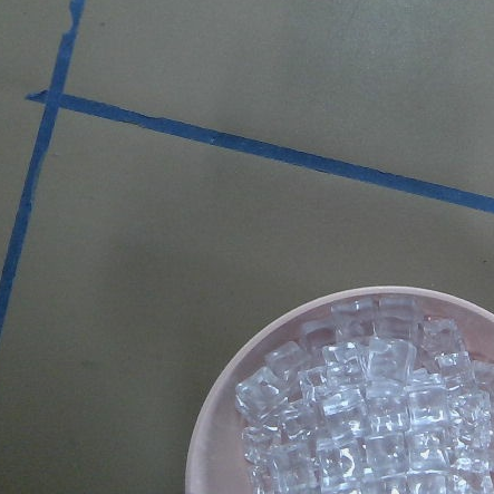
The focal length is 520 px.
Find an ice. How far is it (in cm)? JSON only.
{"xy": [389, 360], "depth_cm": 29.2}
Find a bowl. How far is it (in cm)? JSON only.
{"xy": [215, 466], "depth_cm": 28.5}
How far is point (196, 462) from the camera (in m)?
0.26
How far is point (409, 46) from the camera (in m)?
0.35
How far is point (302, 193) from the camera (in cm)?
35.4
